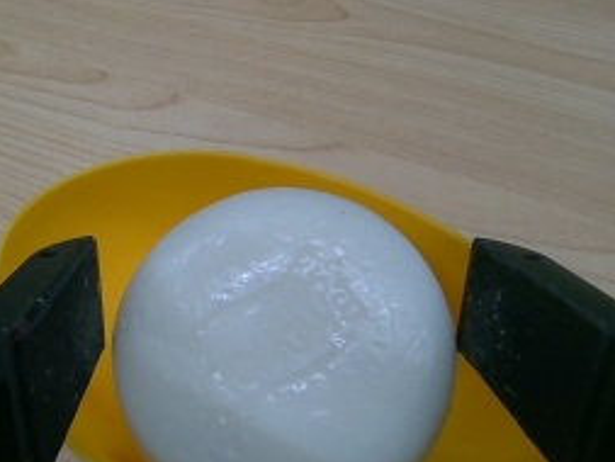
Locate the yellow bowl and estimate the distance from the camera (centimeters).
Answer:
(88,210), 11.4 centimeters

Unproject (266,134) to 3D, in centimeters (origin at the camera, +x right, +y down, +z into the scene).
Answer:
(-1.6, -3.5, 19.4)

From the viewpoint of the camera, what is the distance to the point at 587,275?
172 millimetres

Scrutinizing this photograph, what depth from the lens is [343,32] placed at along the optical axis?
0.22 metres

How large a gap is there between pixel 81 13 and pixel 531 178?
192 mm

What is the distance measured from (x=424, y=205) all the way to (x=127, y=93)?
0.392ft

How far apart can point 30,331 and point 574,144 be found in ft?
0.61

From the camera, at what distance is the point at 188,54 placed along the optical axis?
0.696 feet

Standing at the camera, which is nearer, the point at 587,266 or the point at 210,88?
the point at 587,266

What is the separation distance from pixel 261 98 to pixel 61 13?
0.10 meters

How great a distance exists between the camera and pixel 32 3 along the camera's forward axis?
22.6 centimetres

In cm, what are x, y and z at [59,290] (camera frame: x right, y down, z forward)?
(-3.7, 0.9, 7.4)

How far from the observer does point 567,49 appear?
8.46 inches

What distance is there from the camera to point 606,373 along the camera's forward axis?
0.07 meters

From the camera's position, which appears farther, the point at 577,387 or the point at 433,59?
the point at 433,59

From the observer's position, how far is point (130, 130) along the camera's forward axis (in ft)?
0.64

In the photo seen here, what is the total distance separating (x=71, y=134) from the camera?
7.58 inches

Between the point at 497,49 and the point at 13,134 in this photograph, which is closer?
the point at 13,134

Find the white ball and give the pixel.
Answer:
(283, 356)
